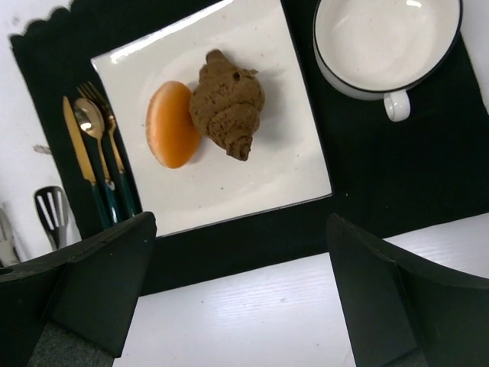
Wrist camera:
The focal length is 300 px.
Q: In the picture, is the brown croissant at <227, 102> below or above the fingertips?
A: above
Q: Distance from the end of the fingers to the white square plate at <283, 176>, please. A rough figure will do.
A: 16 cm
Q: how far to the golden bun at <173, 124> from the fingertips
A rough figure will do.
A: 17 cm
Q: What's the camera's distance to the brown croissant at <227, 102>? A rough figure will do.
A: 25 cm
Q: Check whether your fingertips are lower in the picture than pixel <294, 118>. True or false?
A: true
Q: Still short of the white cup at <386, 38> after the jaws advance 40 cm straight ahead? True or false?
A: false
